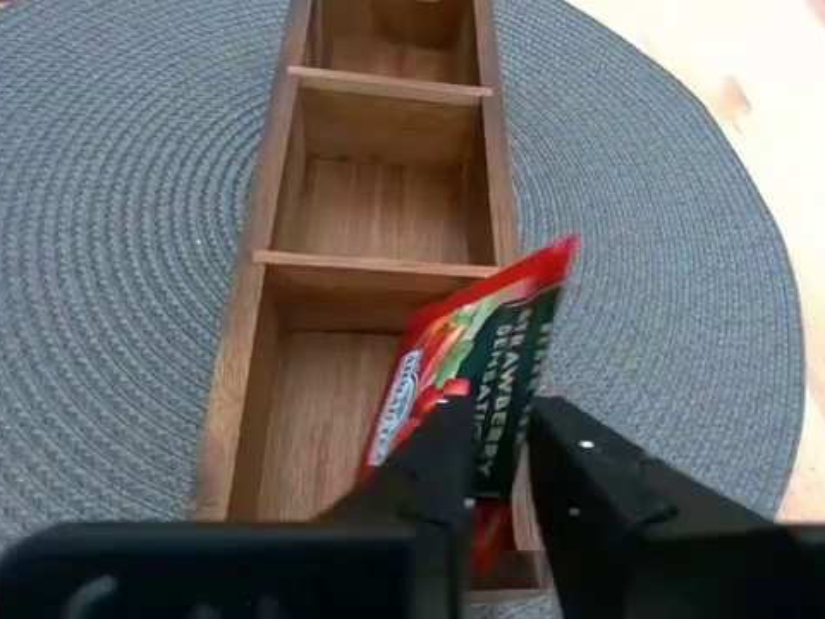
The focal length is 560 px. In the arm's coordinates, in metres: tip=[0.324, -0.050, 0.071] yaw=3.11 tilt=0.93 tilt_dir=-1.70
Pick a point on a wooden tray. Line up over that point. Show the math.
Wooden tray: at (380, 222)
Spot straight below the gripper: (499, 416)
Offset right in the image ≈ -0.029 m
Offset up in the image ≈ 0.099 m
Image right, in the arm's axes = (cos(yaw), sin(yaw)) = (cos(3.11), sin(3.11)) = (-1.000, 0.032)
Image up, in the arm's axes = (-sin(yaw), cos(yaw)) = (-0.032, -1.000)
Move = offset right × image right + offset up × image up = -0.029 × (-1.000, 0.032) + 0.099 × (-0.032, -1.000) = (0.026, -0.100) m
New position = tip + move = (0.324, -0.050) + (0.026, -0.100) = (0.350, -0.150) m
Distance to move = √(0.026² + (-0.100)²) = 0.103 m
Lined up before moving (within 0.02 m)? 0.103 ≥ 0.02, so no
